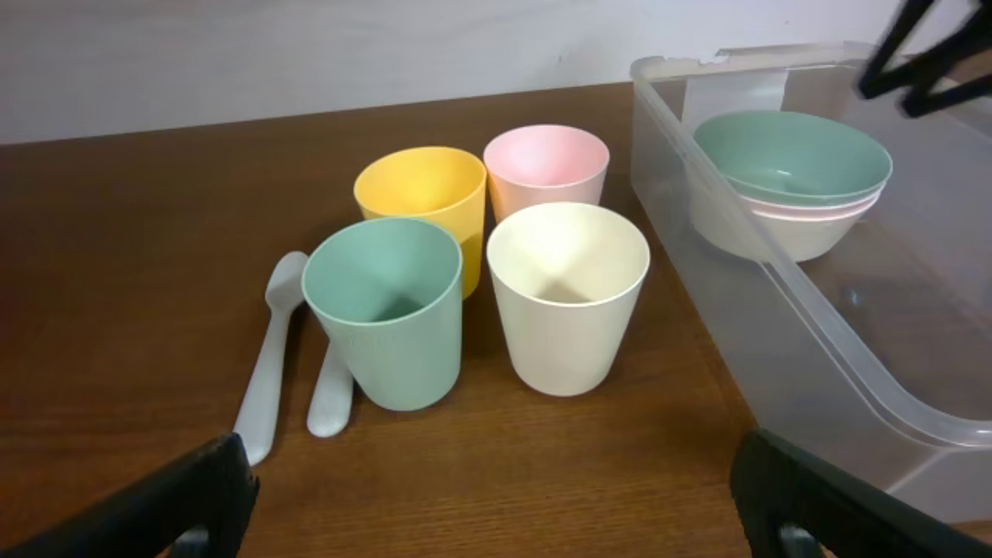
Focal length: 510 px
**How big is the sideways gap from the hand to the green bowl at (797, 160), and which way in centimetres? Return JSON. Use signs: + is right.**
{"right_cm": 22.5}

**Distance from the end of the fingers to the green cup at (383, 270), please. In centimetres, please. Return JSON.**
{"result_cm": 19.9}

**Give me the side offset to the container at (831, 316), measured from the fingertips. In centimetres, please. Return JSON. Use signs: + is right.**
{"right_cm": 12.5}

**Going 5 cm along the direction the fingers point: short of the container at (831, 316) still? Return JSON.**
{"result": true}

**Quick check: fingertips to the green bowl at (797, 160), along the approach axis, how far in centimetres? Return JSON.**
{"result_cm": 30.6}

